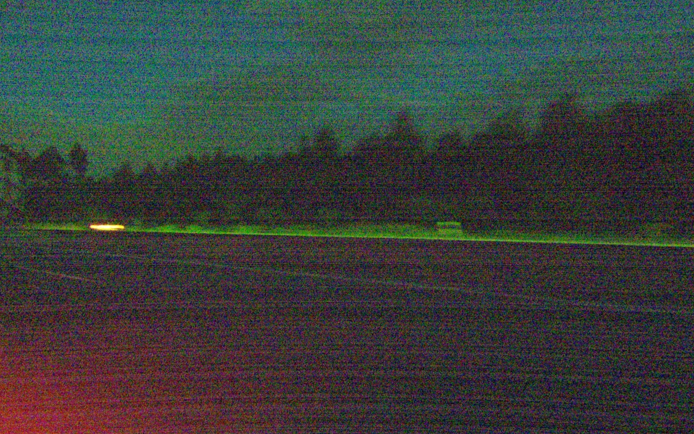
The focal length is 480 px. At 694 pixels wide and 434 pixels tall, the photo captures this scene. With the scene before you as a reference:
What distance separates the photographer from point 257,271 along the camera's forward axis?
1258cm

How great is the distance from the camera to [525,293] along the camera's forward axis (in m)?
8.68

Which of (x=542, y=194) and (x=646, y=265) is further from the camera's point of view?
(x=542, y=194)

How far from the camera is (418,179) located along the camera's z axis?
63321 mm

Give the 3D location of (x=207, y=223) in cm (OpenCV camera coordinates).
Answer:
(-1868, 89, 6320)

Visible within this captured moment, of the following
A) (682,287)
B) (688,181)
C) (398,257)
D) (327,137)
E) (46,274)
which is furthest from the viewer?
(327,137)

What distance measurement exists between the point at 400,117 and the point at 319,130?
13.6m

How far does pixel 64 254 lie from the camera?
20675 millimetres

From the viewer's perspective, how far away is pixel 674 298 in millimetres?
7870

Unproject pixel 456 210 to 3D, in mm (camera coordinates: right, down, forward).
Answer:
(9497, -600, 41673)

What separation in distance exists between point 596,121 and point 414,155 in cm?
2194

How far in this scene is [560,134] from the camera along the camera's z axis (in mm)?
48359

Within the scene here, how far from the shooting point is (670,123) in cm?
4265

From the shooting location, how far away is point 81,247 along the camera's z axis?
23.1 m

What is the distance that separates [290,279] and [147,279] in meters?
3.52

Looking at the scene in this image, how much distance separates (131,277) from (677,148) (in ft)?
158

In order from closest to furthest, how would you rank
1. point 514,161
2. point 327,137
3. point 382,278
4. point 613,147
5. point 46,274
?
point 382,278 < point 46,274 < point 613,147 < point 514,161 < point 327,137

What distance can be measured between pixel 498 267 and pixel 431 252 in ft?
5.17

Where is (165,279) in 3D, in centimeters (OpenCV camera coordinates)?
(-440, 146, 1143)

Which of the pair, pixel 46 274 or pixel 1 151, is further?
pixel 1 151

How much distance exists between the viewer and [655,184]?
4507cm

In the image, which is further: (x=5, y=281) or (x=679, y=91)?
(x=679, y=91)

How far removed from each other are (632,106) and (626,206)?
14.7m
